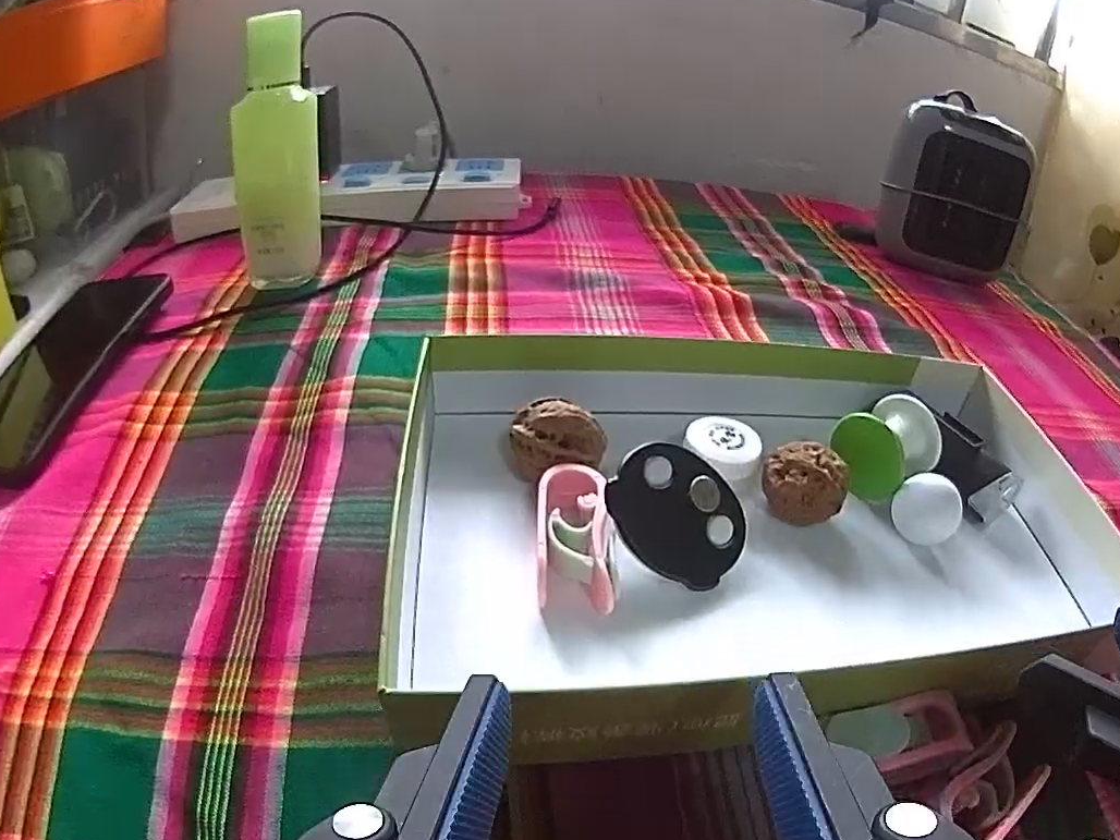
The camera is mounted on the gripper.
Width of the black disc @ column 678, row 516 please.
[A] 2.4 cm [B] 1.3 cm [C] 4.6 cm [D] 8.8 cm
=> [C]
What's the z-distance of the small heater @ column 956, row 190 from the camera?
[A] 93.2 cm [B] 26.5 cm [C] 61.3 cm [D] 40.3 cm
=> [D]
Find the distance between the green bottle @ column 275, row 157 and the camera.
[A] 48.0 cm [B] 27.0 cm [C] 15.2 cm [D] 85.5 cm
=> [B]
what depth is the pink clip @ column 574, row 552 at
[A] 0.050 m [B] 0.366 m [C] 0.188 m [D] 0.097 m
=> [C]
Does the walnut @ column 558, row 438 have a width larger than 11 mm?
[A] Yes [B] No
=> [A]
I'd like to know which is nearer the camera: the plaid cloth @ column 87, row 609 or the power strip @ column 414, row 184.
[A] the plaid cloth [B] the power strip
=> [A]
